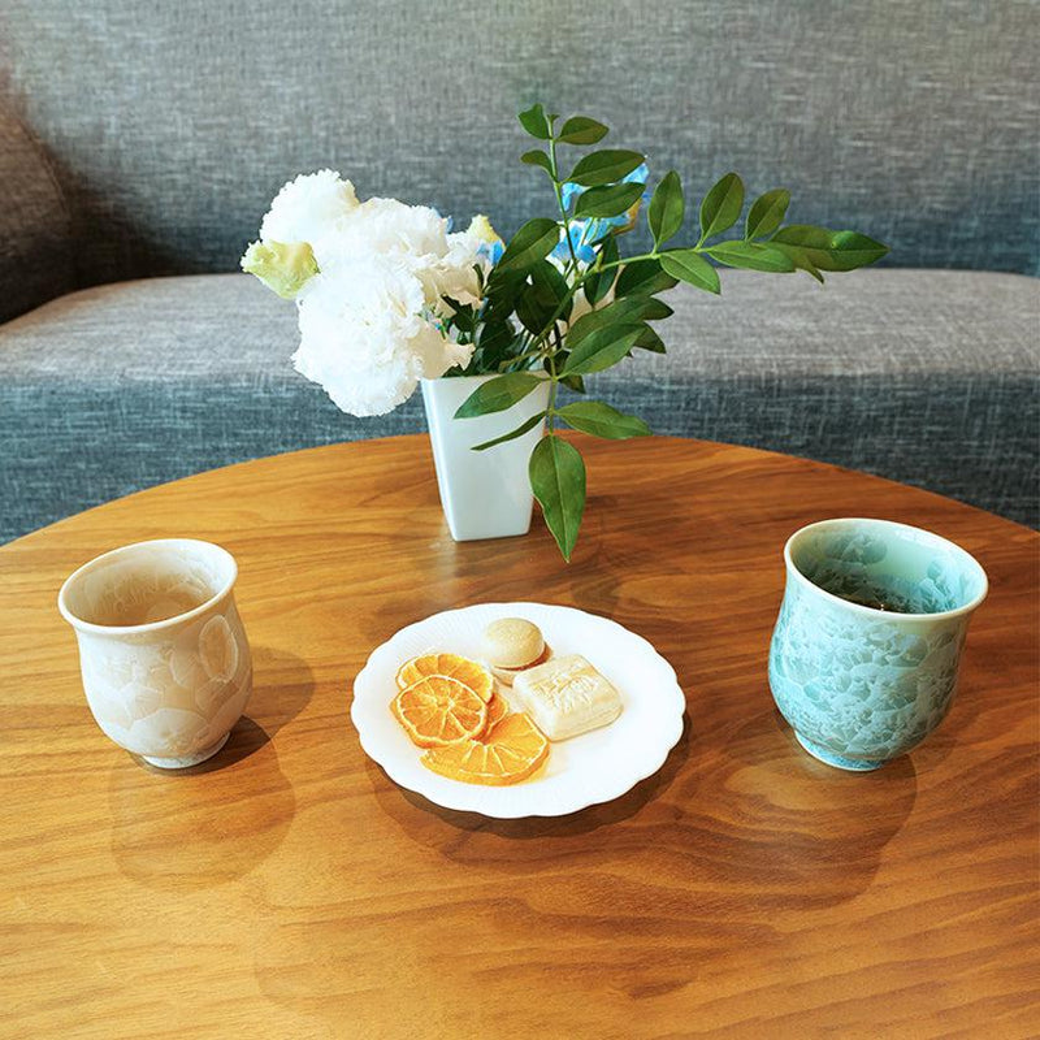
Distance between the white scalloped plate located at (571,757) and the turquoise teacup located at (871,636) please -> Approximately 144 mm.
Among the white flower vase and the white scalloped plate, which one is larger lengthwise? -> The white scalloped plate.
Which one is deeper in the image, the white flower vase or the white ceramic teacup located at (161,648)? -> The white flower vase.
Tell me how wide the turquoise teacup located at (871,636) is. -> Approximately 80 mm.
Is the white ceramic teacup located at (161,648) more than 100 mm in width? -> No.
Could you tell me how far apart the white ceramic teacup located at (161,648) and the white flower vase located at (481,472) really are? -> Approximately 267 mm.
